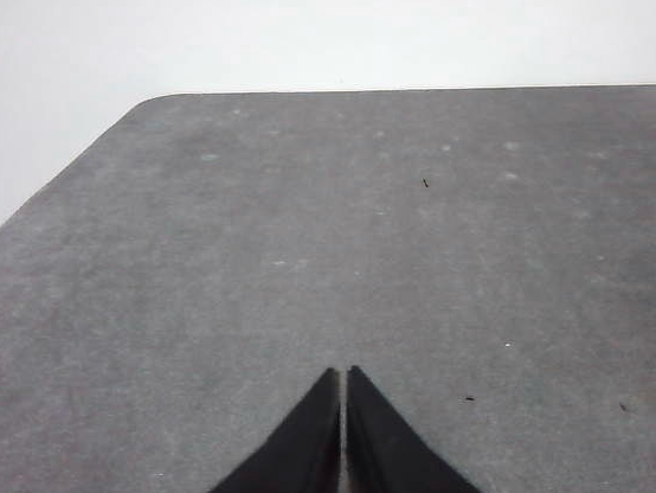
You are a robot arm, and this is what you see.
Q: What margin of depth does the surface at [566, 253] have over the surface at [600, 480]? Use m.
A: 0.144
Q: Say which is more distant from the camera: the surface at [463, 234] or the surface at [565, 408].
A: surface at [463, 234]
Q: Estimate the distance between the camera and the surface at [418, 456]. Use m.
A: 0.082
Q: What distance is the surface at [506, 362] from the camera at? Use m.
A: 0.283
